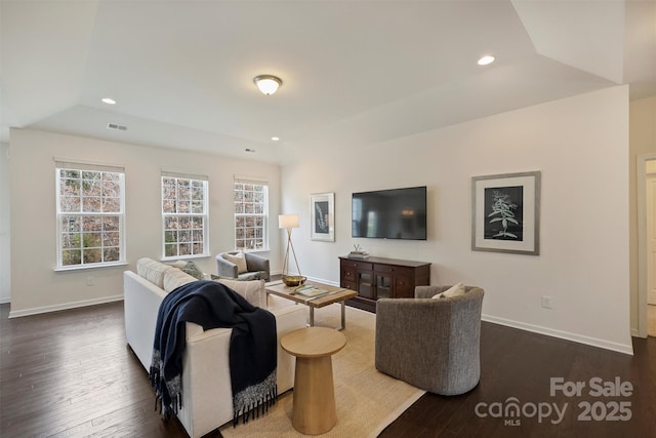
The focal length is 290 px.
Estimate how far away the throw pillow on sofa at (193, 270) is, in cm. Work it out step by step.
Opposite edges: (183, 265), (204, 277)
Real span ≈ 28.7 cm
Apparent span = sqrt((204 - 183)^2 + (277 - 265)^2) = 24 px
Distance from the camera = focal length * real span / apparent span = 290 * 28.7 / 24 = 346.8 cm
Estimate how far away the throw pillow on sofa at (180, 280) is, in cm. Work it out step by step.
Opposite edges: (164, 290), (194, 277)
Real span ≈ 28.1 cm
Apparent span = sqrt((194 - 164)^2 + (290 - 277)^2) = 33 px
Distance from the camera = focal length * real span / apparent span = 290 * 28.1 / 33 = 246.9 cm
